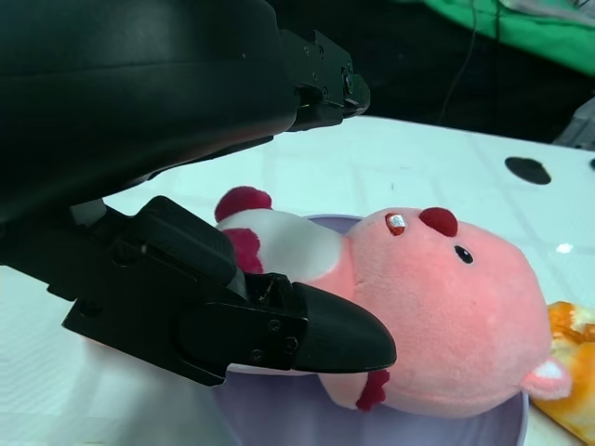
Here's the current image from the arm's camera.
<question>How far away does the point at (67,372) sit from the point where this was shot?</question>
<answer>About 8.0 inches</answer>
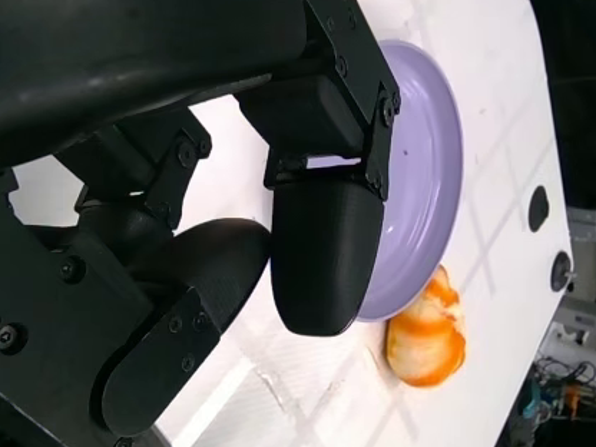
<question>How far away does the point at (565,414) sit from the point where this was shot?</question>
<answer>About 105.2 inches</answer>
